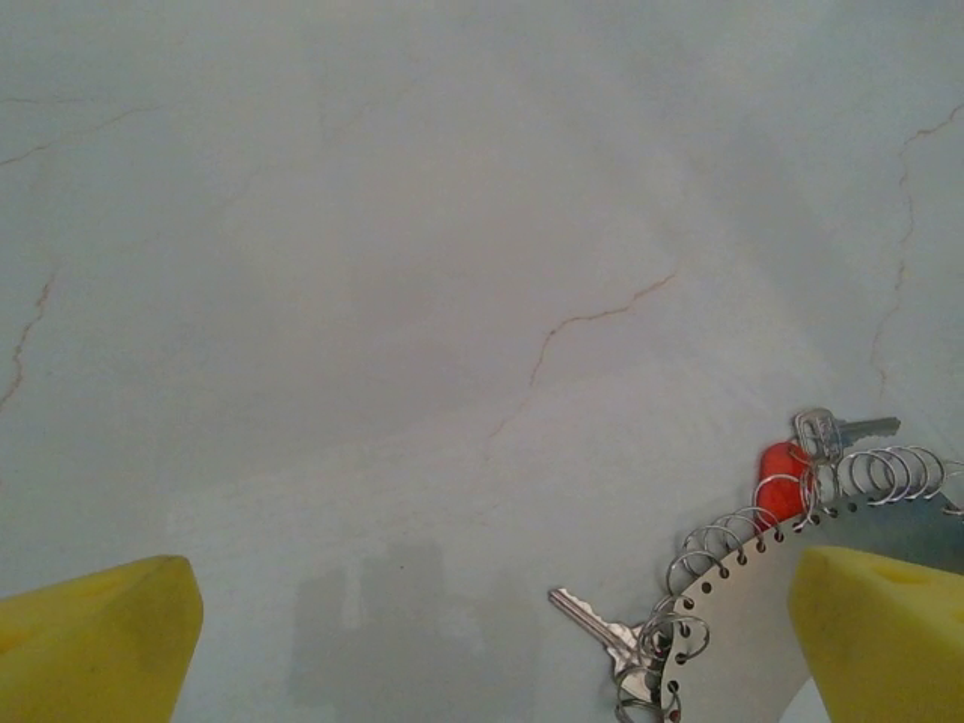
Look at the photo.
Is the metal plate at x=750, y=671 located right of the jaws in this frame?
[A] Yes
[B] No
[A] Yes
If the gripper travels 2 inches the way it's pointing, do its fingertips pass the point level with the metal plate at x=750, y=671?
[A] No
[B] Yes
[A] No
With respect to the picture, does the red-tagged key head down or up to reach the metal plate at x=750, y=671?
[A] down
[B] up
[A] down
Which way do you shift the gripper sideways to narrow the gap between it and the red-tagged key?
[A] left
[B] right
[B] right
If we drive the gripper forward 2 inches, do the fingertips stop short of the point where they'd be even with the red-tagged key?
[A] Yes
[B] No
[A] Yes
